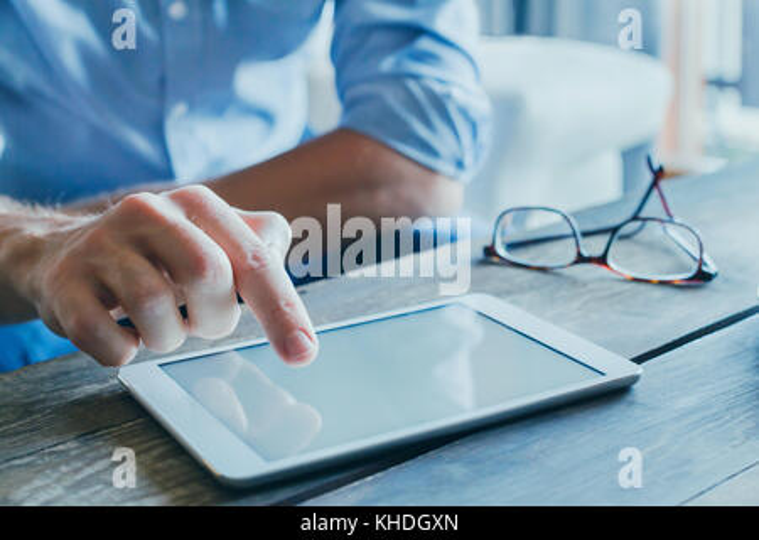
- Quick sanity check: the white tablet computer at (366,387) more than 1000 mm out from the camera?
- Nope.
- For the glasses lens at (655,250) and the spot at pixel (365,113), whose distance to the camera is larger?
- The spot at pixel (365,113).
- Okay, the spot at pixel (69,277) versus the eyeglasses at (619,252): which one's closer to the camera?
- The spot at pixel (69,277).
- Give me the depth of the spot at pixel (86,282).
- ~60.8 cm.
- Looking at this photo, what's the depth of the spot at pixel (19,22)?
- ~89.4 cm.
